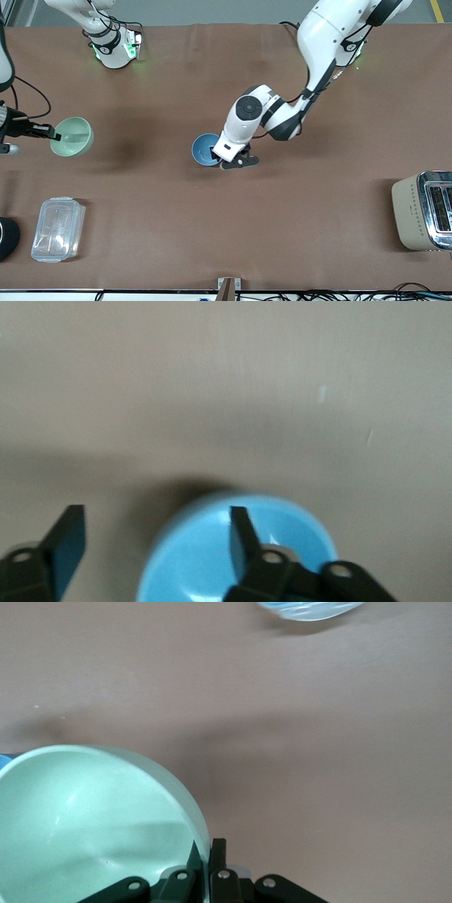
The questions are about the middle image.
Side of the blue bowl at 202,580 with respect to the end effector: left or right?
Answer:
The blue bowl at 202,580? right.
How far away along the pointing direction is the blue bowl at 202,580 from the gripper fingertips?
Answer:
Still 3.7in.
